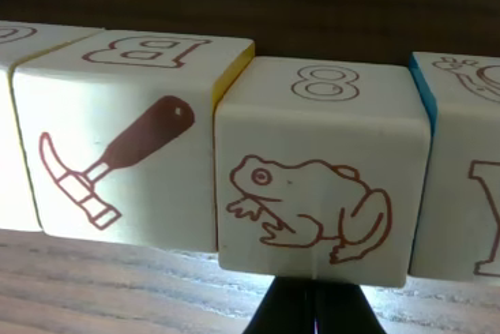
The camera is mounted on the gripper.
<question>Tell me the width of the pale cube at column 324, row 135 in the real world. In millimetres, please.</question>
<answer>29mm</answer>
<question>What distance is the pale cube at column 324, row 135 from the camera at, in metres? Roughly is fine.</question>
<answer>0.06m</answer>
